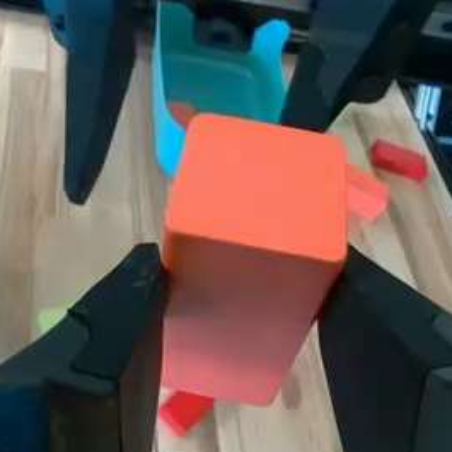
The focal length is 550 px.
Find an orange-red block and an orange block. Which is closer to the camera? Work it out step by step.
Orange-red block: pixel (183, 408), depth ≈ 38.3 cm
Orange block: pixel (256, 244), depth ≈ 8.8 cm
Depths: 8.8 < 38.3
Answer: orange block
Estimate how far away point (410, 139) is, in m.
0.664
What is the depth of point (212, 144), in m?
0.100
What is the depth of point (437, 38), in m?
0.186
